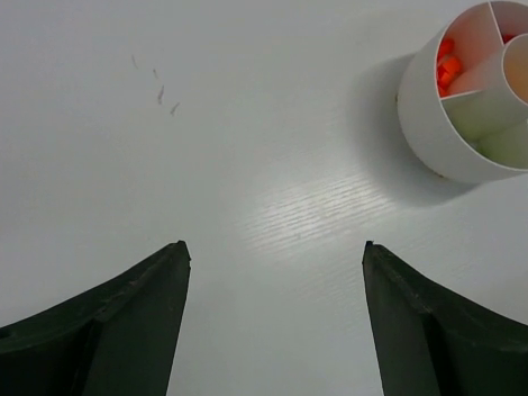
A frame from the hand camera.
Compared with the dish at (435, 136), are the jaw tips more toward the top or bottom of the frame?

bottom

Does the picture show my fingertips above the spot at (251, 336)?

yes

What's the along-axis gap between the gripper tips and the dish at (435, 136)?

19.3 centimetres

